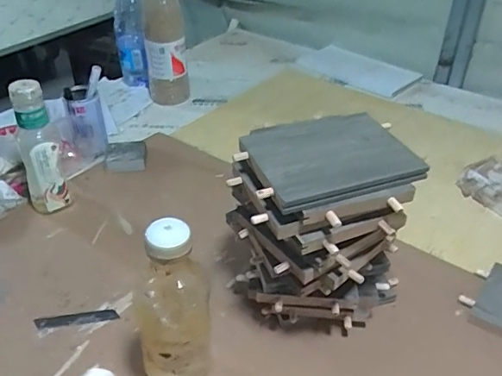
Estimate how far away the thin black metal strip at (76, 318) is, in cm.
59.4
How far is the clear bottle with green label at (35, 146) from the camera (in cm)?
70.9
